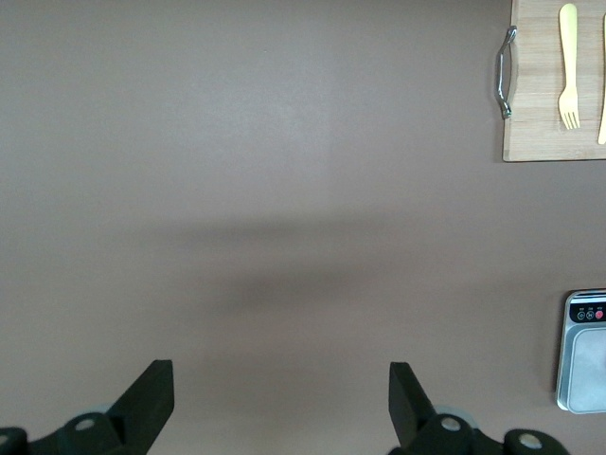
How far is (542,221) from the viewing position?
0.544 metres

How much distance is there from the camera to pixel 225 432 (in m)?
0.574

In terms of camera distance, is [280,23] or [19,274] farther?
[19,274]

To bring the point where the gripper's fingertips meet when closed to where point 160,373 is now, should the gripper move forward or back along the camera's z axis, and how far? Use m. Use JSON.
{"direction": "back", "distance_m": 0.025}

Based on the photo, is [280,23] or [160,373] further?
[280,23]

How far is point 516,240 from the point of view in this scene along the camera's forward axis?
54.7 centimetres

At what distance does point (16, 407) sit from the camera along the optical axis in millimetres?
542

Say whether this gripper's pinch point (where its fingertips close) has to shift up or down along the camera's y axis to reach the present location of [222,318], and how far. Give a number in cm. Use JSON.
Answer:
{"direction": "down", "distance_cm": 6.4}

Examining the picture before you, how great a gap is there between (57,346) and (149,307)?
5.79 inches

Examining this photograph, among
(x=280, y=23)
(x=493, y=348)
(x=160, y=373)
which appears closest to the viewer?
(x=160, y=373)

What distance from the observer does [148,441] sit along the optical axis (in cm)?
12.5

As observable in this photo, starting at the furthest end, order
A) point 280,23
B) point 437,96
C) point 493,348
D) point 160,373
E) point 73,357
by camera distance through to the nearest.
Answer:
point 493,348, point 73,357, point 437,96, point 280,23, point 160,373

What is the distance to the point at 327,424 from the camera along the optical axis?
1.913ft

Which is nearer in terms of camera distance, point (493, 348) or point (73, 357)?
point (73, 357)

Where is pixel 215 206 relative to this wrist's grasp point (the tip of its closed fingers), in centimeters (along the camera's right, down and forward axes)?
(-11.5, -9.7, 34.2)

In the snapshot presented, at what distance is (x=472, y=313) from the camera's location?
56.4 centimetres

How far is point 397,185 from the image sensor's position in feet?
1.701

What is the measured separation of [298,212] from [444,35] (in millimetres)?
307

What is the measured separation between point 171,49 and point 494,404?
2.357 feet

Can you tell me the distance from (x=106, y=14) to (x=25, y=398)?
55.1 cm

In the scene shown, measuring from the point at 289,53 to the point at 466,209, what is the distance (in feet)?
1.081

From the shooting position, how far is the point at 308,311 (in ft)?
1.788

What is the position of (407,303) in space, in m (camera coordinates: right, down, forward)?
(0.154, 0.109, 0.554)

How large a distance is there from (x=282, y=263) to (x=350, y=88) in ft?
0.843

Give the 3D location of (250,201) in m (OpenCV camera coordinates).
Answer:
(-0.077, -0.042, 0.509)

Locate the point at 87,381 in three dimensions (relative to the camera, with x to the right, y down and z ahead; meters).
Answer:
(-0.325, 0.223, 0.542)

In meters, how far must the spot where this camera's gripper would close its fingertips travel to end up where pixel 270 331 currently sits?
0.394
